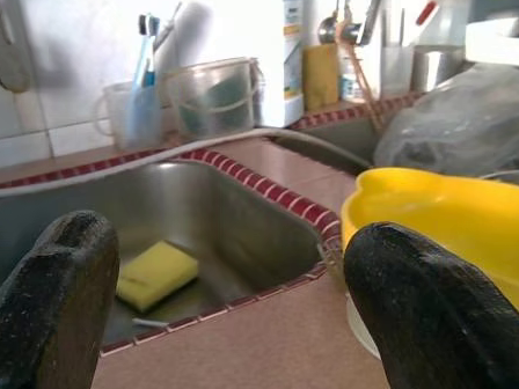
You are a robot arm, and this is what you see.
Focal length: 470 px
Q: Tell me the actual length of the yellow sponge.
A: 0.094 meters
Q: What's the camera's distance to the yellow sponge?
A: 0.552 meters
